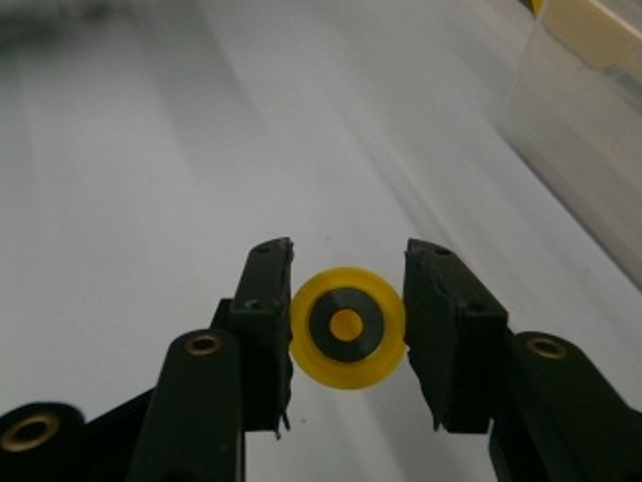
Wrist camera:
1. Find the small yellow wheel and give the pixel.
(346, 328)
